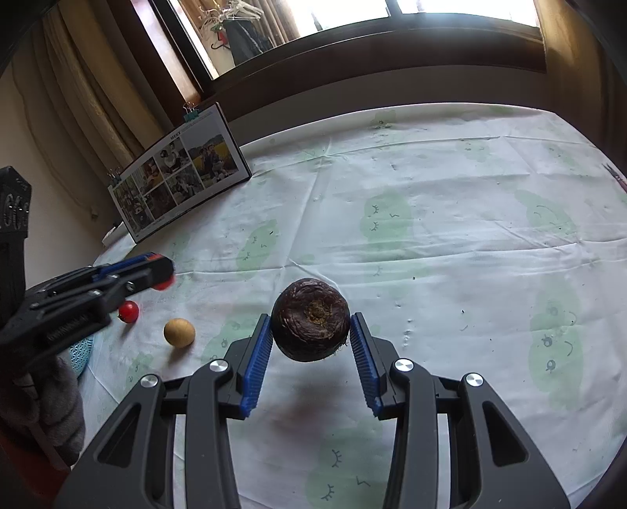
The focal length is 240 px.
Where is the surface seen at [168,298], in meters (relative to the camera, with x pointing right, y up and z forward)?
(-0.160, -0.046, 0.233)

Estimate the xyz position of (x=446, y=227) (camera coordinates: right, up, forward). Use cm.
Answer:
(10.3, 2.3, 16.2)

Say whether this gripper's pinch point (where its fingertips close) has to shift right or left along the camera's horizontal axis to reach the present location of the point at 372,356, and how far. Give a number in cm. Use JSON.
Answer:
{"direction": "right", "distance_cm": 2.2}

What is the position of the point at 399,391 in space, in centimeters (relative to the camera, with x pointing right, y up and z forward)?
(2.9, -4.4, 6.7)

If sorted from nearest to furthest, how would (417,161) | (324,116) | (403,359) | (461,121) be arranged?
(403,359) → (417,161) → (461,121) → (324,116)

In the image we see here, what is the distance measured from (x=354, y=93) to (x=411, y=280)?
1.990 feet

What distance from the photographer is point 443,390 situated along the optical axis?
66 millimetres

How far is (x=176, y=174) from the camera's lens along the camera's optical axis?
350 mm

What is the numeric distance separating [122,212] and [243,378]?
0.49 metres

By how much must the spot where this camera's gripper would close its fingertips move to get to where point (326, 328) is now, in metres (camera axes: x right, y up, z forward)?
(0.006, 0.003, -0.020)

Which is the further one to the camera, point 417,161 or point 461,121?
point 461,121

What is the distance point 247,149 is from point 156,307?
1.079ft

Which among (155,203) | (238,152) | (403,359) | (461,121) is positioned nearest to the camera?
(403,359)

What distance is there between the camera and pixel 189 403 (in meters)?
0.06

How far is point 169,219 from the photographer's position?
1.269 feet

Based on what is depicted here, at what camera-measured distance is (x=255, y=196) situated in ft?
1.00

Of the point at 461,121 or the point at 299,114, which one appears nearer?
the point at 461,121

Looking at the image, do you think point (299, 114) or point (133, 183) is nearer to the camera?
point (133, 183)

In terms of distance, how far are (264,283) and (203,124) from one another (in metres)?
0.30

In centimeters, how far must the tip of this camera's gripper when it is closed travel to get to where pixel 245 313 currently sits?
7.4

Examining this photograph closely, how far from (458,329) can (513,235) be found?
90 mm

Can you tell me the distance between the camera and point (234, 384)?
7.1 cm

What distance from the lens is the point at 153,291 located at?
25.8cm

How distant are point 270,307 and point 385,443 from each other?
12.3 centimetres

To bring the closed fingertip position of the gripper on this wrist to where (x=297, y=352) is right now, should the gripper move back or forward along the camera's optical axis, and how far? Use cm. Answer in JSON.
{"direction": "back", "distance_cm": 2.1}

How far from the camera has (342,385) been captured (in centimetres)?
11.9

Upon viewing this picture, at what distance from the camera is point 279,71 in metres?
0.53
